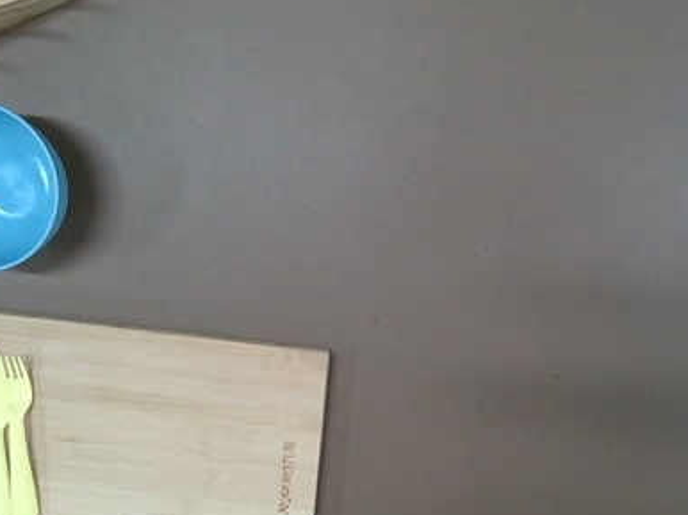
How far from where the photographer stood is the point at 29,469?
0.63 m

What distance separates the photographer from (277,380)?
60.6 cm

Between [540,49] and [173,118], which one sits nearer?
[540,49]

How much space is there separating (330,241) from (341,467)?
20.5 cm

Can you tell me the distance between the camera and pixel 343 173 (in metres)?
0.60

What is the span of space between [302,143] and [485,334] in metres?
0.23

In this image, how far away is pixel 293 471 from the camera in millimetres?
611

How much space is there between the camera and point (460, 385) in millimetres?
601

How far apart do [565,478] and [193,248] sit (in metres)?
0.39

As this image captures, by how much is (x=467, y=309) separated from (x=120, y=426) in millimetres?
326

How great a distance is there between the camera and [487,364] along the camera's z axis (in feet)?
1.96

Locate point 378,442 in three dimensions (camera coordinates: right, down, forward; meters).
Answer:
(0.031, 0.167, 0.612)

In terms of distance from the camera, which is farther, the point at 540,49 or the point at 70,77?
the point at 70,77

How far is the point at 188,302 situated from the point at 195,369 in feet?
0.20

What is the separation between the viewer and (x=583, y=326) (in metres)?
0.59

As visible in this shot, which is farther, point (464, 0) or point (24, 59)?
point (24, 59)

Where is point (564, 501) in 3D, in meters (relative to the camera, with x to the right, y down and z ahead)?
(0.200, 0.222, 0.598)

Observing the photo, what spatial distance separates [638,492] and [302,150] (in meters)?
0.43

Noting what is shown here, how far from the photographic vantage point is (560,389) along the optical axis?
59.2cm

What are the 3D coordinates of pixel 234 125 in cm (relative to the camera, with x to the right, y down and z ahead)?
(-9.2, -11.1, 60.6)

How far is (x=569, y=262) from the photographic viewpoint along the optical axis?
58.3cm
